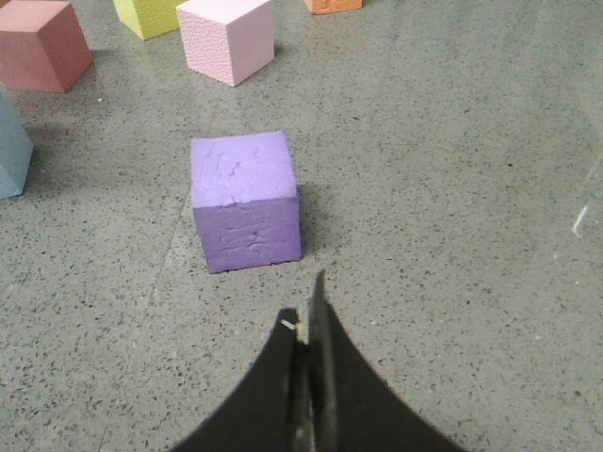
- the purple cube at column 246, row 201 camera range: 25.2 centimetres.
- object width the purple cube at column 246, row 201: 5.8 centimetres.
